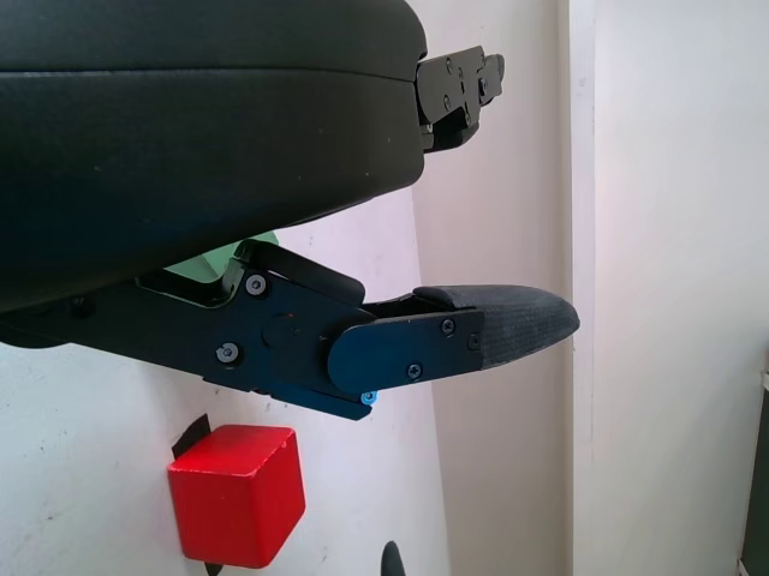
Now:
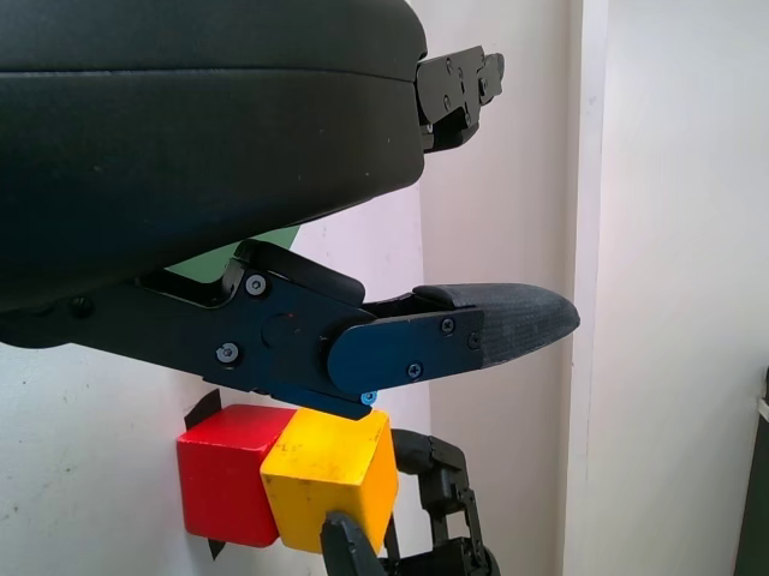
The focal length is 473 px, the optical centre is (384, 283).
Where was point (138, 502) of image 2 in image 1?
[131, 536]
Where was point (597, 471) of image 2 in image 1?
[603, 453]
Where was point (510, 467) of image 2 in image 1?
[516, 454]
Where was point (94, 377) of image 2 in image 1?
[74, 418]
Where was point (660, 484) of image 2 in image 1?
[666, 463]
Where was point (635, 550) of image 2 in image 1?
[644, 528]
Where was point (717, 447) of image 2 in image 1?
[723, 424]
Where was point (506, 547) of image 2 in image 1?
[516, 532]
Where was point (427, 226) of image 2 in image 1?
[421, 218]
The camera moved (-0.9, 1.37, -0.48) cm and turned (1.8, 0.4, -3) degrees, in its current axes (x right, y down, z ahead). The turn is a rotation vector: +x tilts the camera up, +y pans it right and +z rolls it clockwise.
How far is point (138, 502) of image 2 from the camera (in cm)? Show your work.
In image 1: (131, 536)
Lens distortion: small
Without the rotation = (131, 536) rotated by (-1.8, -0.4, 3) degrees = (109, 542)
Parallax in y = 542 - 502 = 40 px
Pixels from centre = 542 - 283 = 259 px
Depth = (focal length * move down - pixels from centre * move ahead) / parallax = (473 * 1.37 - 259 * (-0.48)) / 40 = (648.01 - (-124.32)) / 40 = 772.33 / 40 = 19.3 cm
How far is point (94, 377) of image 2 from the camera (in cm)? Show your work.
In image 1: (74, 418)
Lens distortion: small
Without the rotation = (74, 418) rotated by (-1.8, -0.4, 3) degrees = (59, 418)
Parallax in y = 418 - 377 = 41 px
Pixels from centre = 418 - 283 = 135 px
Depth = (focal length * move down - pixels from centre * move ahead) / parallax = (473 * 1.37 - 135 * (-0.48)) / 41 = (648.01 - (-64.8)) / 41 = 712.81 / 41 = 17.4 cm
